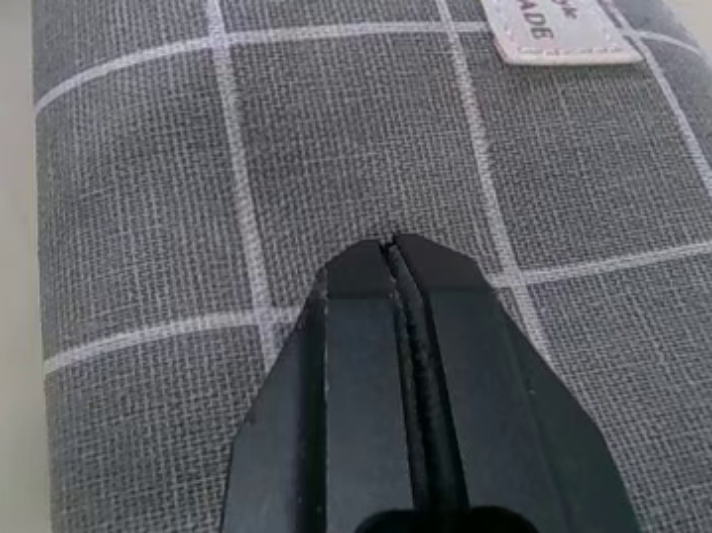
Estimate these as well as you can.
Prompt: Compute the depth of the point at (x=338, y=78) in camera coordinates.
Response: 0.109 m

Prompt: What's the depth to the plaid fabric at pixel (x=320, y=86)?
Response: 0.108 m

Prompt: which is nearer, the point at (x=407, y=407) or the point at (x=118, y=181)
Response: The point at (x=407, y=407)

